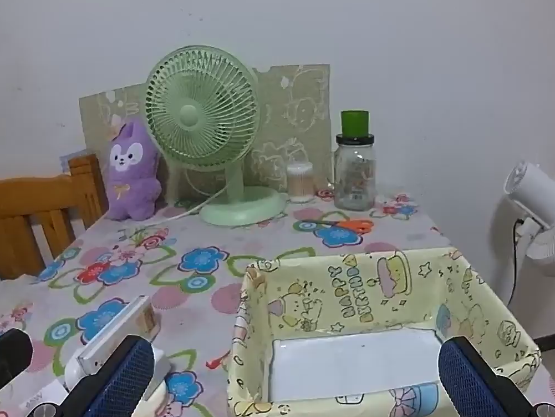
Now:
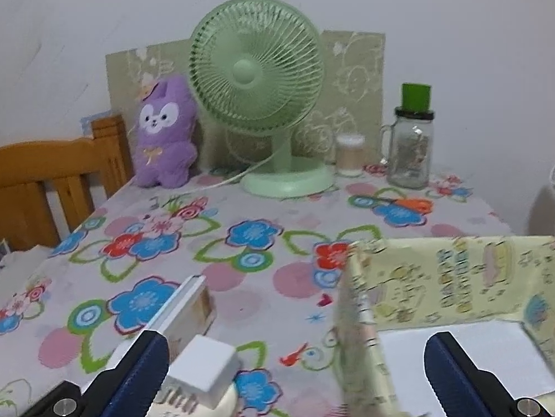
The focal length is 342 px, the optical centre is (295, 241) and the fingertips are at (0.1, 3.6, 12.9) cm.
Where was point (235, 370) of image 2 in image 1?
[166, 371]
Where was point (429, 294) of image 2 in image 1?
[327, 306]
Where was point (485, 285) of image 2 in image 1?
[385, 296]
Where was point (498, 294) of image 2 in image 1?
[401, 304]
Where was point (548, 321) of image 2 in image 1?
[452, 327]
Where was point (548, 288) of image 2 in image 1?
[451, 296]
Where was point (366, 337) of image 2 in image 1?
[232, 337]
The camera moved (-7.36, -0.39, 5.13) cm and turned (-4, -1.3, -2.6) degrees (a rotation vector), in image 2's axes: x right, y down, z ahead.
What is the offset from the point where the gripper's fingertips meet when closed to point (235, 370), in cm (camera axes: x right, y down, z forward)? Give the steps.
Match in image 1: (166, 371)
Lens distortion: too large to triangulate
Estimated depth ~ 24.5 cm
Right of the camera ~ -4.6 cm
Down from the camera ~ 9.8 cm
From the fingertips = (right, down, depth) - fingertips = (-4.6, 9.8, 24.5) - (0.1, 3.6, 12.9) = (-4.7, 6.2, 11.6) cm
Is that point where the fingertips would close? no
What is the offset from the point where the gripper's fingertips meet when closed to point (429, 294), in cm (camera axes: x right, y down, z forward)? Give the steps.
Match in image 1: (327, 306)
Lens distortion: too large to triangulate
Estimated depth ~ 25.9 cm
Right of the camera ~ 10.8 cm
Down from the camera ~ 4.3 cm
From the fingertips = (right, down, depth) - fingertips = (10.8, 4.3, 25.9) - (0.1, 3.6, 12.9) = (10.7, 0.7, 13.0) cm
Is that point where the fingertips would close? no
